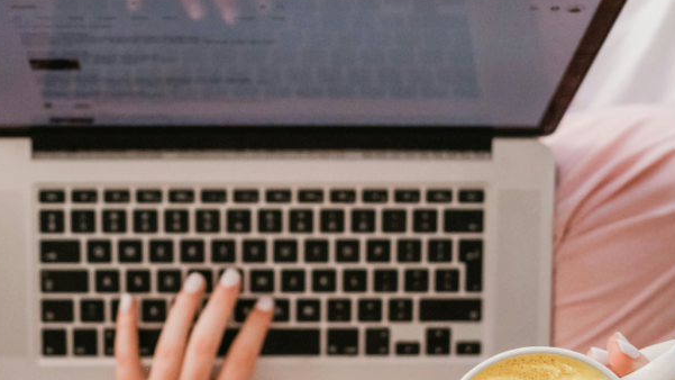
Estimate the distance between the camera and the laptop located at (253, 182). Report lengths in centimetres. Just the number.
=> 52.8
Estimate the distance between the camera and the white mug located at (651, 372). Report lengths in centimetres. Just the number.
=> 38.1
Estimate the distance between the camera and the laptop keyboard. Report lengths in centimetres. Just the number.
=> 53.1
Estimate the distance between the camera and the laptop screen. Report lengths in centimetres. Just the number.
=> 47.8
Quick question, how long is the laptop keyboard, in centimetres? Just the number.
=> 26.0
How far is it from the laptop located at (253, 182) over to the laptop keyboard located at (277, 256), in centimetres? Just the number.
=> 4.6
